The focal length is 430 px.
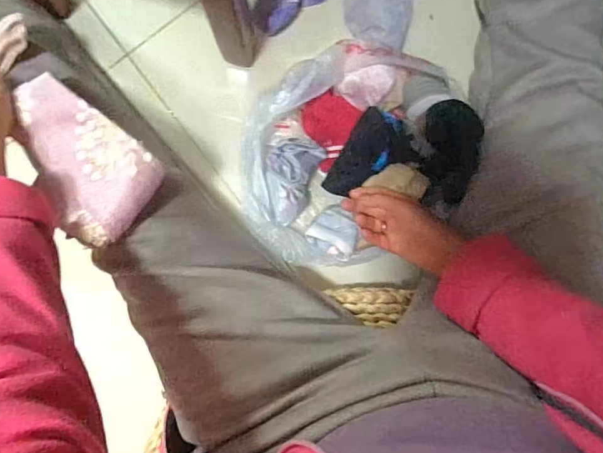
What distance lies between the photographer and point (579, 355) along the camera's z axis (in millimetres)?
385

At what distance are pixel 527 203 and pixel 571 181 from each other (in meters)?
0.049

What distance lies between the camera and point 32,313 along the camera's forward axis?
292 millimetres

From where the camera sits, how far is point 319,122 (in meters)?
0.578

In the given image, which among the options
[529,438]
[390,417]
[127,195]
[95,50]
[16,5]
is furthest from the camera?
[95,50]

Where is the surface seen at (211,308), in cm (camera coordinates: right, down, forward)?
(-9.6, 8.6, 45.6)

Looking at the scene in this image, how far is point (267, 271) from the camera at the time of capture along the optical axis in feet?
1.694

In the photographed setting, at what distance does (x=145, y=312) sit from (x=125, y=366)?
0.765ft

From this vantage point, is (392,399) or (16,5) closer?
(392,399)

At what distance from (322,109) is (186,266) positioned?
27.6cm

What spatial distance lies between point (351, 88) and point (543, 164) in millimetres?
242

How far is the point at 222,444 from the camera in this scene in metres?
0.447

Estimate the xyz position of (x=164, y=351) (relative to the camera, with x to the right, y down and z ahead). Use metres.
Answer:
(-0.149, 0.134, 0.463)

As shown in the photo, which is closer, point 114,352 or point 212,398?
point 212,398

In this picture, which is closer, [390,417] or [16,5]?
[390,417]

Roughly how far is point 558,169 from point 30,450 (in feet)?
1.782

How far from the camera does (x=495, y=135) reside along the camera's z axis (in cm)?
53.9

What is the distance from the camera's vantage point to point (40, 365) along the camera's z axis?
26.2 centimetres

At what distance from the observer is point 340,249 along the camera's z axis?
554mm

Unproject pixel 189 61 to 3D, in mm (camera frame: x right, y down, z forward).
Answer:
(-164, -241, 603)

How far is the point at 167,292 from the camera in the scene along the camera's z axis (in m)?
0.450

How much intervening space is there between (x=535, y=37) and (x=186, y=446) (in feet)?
2.046

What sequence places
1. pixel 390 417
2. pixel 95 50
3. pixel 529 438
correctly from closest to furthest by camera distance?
1. pixel 529 438
2. pixel 390 417
3. pixel 95 50
